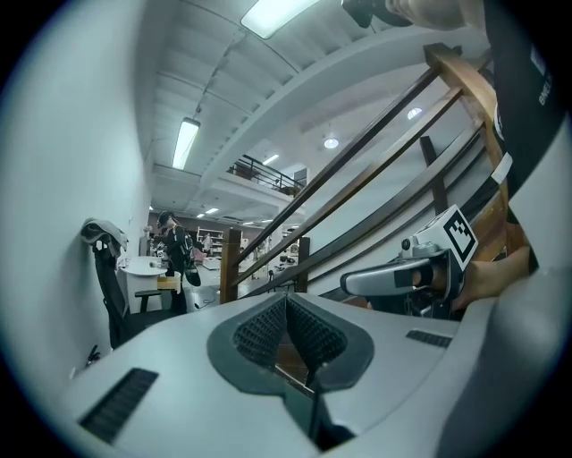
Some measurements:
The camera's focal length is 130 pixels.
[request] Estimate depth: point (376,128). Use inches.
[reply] 19.6 inches or so.
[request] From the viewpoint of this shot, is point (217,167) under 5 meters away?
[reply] Yes
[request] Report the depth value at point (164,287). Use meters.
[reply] It's roughly 1.247 meters from the lens.
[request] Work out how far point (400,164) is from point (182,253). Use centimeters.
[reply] I get 333.2 centimeters.
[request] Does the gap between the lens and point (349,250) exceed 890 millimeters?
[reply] Yes
